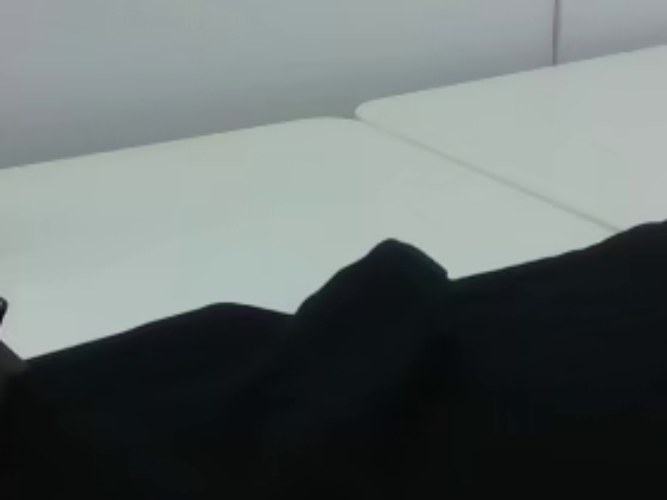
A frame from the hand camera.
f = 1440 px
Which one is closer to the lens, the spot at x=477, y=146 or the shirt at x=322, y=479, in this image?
the shirt at x=322, y=479
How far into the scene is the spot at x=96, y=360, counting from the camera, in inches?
20.6 in
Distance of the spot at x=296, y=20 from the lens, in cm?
89.7 cm
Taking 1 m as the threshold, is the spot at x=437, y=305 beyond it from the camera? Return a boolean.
false
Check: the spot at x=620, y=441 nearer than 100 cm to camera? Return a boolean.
true
